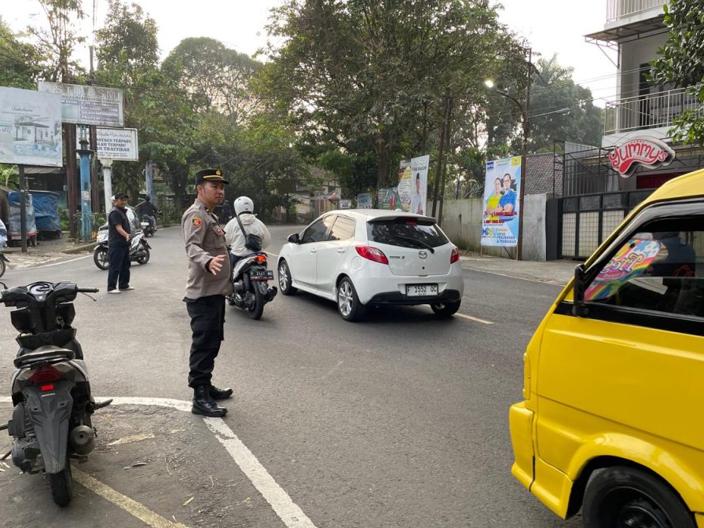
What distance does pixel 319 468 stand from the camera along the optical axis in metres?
3.67

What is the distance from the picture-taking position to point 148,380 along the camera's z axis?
5562mm

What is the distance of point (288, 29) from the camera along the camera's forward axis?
22670 mm

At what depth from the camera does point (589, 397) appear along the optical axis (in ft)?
8.17

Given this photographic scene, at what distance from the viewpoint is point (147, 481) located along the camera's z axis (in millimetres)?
3564

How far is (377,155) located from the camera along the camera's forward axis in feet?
86.9

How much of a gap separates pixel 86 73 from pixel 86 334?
25315 millimetres

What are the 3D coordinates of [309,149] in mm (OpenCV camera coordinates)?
(-1987, -5425, 28283)

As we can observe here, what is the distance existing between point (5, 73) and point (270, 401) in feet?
104

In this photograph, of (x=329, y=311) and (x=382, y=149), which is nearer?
(x=329, y=311)

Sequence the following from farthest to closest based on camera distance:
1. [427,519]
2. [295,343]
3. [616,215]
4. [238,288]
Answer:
[616,215] > [238,288] > [295,343] > [427,519]

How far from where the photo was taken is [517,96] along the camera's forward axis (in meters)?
26.1

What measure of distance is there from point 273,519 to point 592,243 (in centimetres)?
1637

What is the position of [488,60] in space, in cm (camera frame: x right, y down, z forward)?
(494, -738, 2146)

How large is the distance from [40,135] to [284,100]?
8.91 metres

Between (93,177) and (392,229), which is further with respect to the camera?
(93,177)

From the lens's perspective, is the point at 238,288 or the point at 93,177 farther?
the point at 93,177

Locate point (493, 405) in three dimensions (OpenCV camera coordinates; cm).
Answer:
(116, 116, 481)

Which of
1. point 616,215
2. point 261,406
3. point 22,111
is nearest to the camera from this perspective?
point 261,406

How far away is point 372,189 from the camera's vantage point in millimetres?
28634

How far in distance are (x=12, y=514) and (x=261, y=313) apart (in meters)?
5.20

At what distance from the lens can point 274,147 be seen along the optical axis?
1687 inches

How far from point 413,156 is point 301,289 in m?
17.9
